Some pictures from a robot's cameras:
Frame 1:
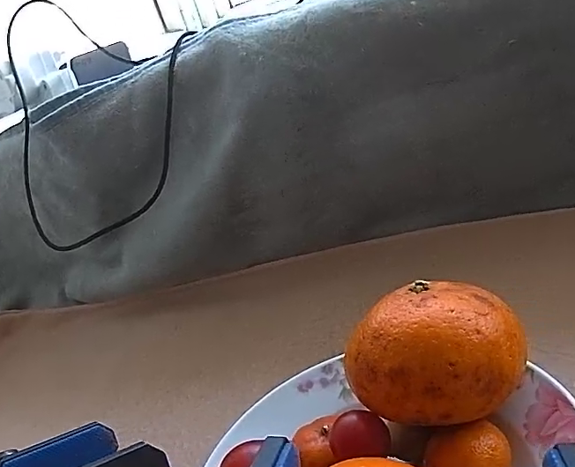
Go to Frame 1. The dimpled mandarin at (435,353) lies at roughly eighteen centimetres from the camera.
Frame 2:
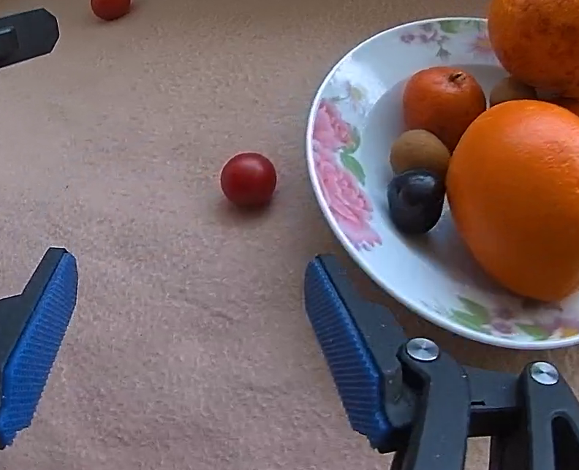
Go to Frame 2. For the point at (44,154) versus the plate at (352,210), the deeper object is the point at (44,154).
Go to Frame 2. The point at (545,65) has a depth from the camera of sixteen centimetres.
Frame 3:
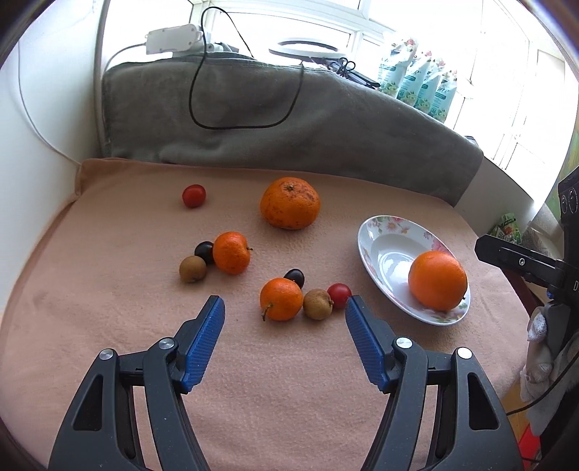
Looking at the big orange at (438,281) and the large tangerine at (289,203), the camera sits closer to the big orange.
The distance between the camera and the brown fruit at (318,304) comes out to eighteen centimetres.
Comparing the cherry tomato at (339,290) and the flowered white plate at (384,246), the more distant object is the flowered white plate.
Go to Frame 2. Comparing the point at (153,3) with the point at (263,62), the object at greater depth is the point at (153,3).
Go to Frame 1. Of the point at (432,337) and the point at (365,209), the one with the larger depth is the point at (365,209).
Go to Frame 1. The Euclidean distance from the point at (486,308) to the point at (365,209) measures nineteen centimetres.
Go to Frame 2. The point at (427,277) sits sixteen centimetres from the camera.
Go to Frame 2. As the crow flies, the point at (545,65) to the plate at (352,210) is ten centimetres.
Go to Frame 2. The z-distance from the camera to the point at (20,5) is thirty-four centimetres.
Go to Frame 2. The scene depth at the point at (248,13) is twenty-nine centimetres.
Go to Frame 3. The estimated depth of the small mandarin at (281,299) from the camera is seventeen centimetres.
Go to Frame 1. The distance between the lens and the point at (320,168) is thirty-seven centimetres.
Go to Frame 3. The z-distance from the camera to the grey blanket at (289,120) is thirty centimetres.
